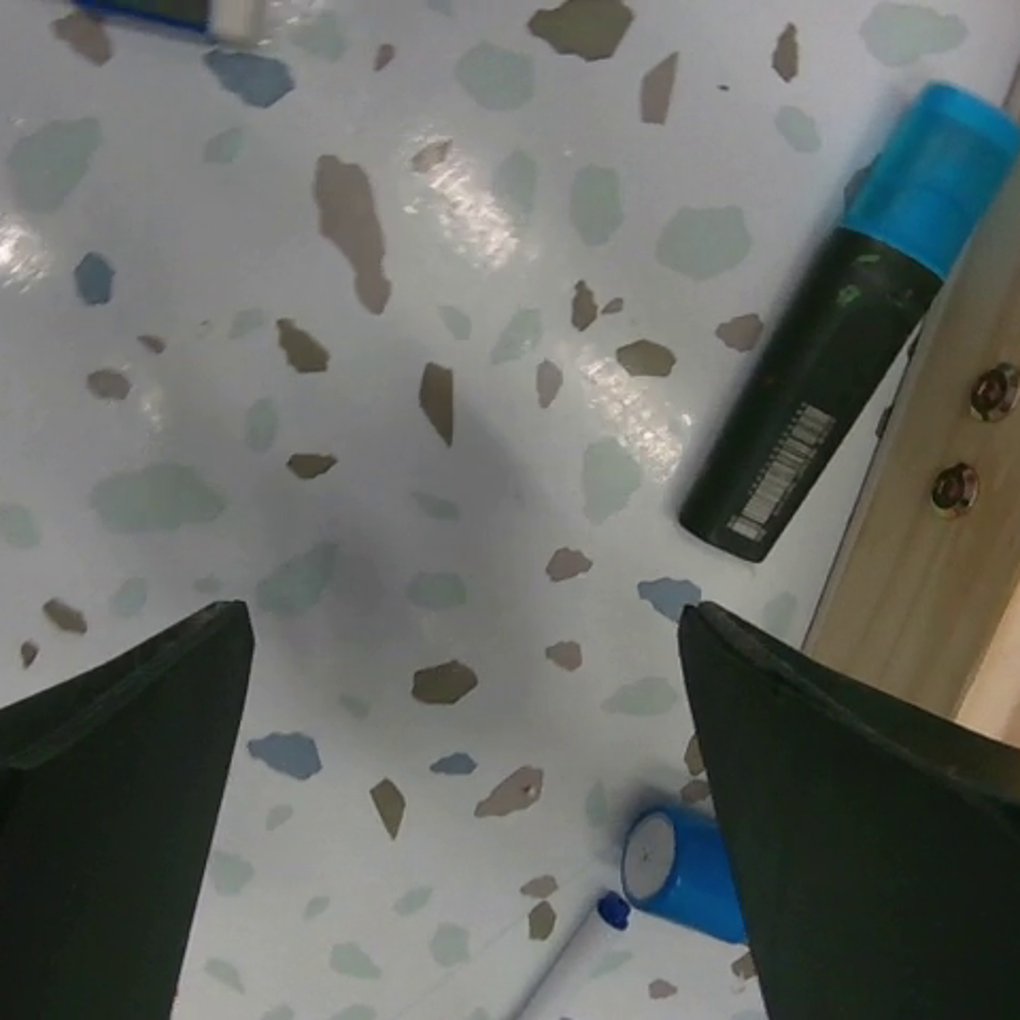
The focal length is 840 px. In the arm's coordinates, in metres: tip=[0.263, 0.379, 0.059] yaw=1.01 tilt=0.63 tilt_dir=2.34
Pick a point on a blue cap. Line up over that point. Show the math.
Blue cap: at (687, 872)
Spot straight below the gripper: (429, 548)
Gap right in the picture ≈ 0.061 m
Gap up in the picture ≈ -0.082 m
Picture right, in the arm's axes = (cos(yaw), sin(yaw)) = (cos(1.01), sin(1.01)) = (0.532, 0.847)
Picture up, in the arm's axes = (-sin(yaw), cos(yaw)) = (-0.847, 0.532)
Move = gap right * picture right + gap up * picture up = 0.061 * (0.532, 0.847) + (-0.082) * (-0.847, 0.532) = (0.102, 0.008) m
Goal = tip + move = (0.263, 0.379) + (0.102, 0.008) = (0.365, 0.387) m
Distance to move = sqrt(0.102^2 + 0.008^2) = 0.102 m
Lined up already (within 0.02 m)? 0.102 >= 0.02, so no
